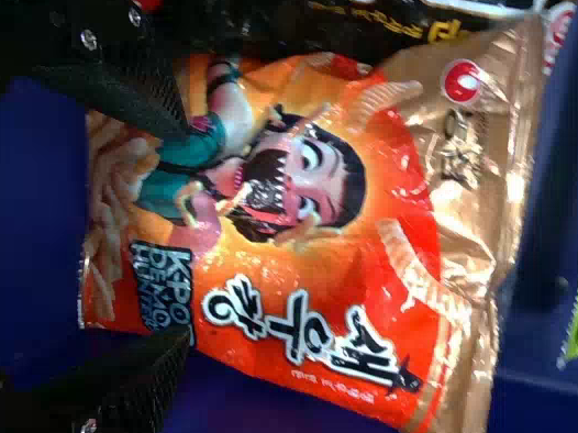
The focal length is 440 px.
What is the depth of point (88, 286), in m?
0.224
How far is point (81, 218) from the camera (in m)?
0.219
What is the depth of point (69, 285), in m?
0.224
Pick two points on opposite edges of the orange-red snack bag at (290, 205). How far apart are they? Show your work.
Physical size ≈ 19.2 cm
Edge pixels: (91, 173), (516, 243)
Size in the image = √((516 − 91)² + (243 − 173)²) = 431 px
